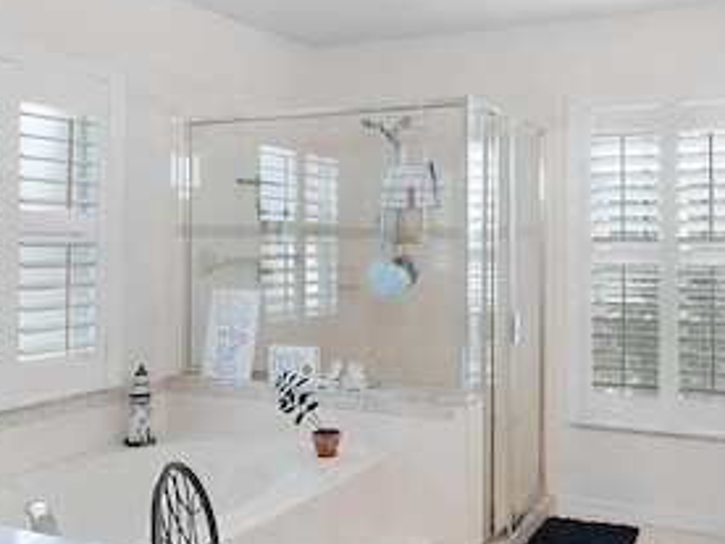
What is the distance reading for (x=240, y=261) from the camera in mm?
3762

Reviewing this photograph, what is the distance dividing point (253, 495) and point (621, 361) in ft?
5.92

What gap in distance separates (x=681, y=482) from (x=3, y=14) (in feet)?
11.3

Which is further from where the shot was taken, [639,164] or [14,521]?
[639,164]

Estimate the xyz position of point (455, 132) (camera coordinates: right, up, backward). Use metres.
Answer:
(0.40, 0.59, -3.21)

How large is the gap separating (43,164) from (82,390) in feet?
2.92

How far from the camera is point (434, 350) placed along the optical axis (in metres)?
3.26

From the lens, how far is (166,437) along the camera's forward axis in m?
3.63

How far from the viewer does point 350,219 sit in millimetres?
3580

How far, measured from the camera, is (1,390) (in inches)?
119

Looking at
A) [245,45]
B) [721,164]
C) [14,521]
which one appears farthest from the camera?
[245,45]

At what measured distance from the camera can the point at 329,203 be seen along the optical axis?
364 centimetres

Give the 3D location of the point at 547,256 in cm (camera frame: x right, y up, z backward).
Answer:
(95, 8, -383)

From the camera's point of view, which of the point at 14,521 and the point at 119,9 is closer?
the point at 14,521

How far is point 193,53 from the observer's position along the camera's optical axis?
148 inches

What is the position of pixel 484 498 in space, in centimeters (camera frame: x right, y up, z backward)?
(53, -94, -325)

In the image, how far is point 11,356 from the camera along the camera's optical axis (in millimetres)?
3035

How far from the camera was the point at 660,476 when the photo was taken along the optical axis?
11.9 feet

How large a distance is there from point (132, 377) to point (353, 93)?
1931 millimetres

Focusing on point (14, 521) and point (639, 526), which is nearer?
point (14, 521)

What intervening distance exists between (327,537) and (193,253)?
1.54 meters

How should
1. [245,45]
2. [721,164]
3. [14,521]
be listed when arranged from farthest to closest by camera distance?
[245,45]
[721,164]
[14,521]

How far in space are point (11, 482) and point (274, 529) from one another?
3.40 feet
